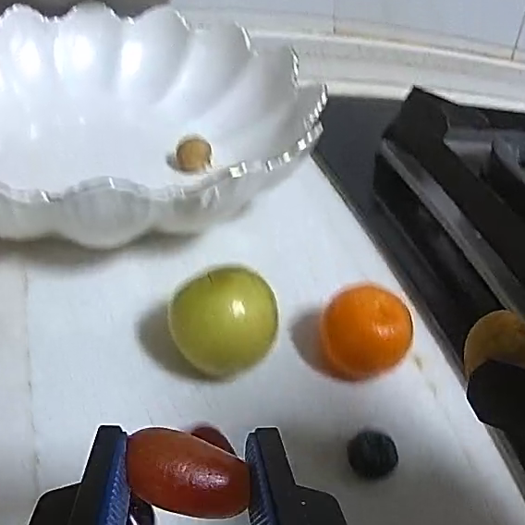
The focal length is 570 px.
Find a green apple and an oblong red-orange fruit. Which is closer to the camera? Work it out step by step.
Green apple: at (222, 321), depth ≈ 22.9 cm
Oblong red-orange fruit: at (187, 474), depth ≈ 11.1 cm
Comparison: 11.1 < 22.9
Closer to the camera: oblong red-orange fruit
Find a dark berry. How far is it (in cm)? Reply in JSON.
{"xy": [372, 452], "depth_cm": 21.8}
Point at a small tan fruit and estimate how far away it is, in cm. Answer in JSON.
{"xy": [193, 154], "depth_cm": 34.6}
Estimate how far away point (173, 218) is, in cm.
27.2
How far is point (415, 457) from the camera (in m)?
0.23
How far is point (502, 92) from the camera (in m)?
0.57
